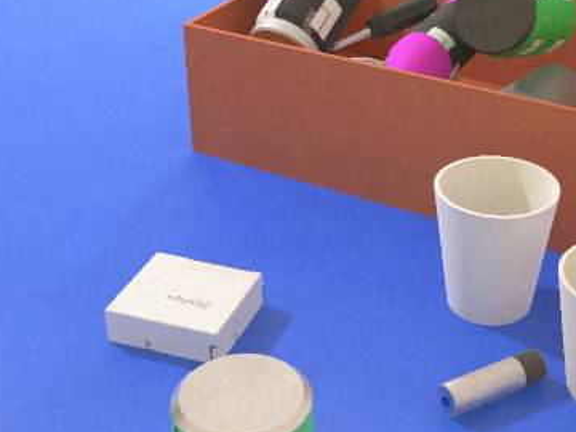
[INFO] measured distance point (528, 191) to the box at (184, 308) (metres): 0.249
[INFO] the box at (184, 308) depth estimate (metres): 0.747
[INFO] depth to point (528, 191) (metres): 0.767
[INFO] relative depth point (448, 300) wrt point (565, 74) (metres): -0.150
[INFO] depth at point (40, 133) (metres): 1.031
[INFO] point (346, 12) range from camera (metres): 0.968
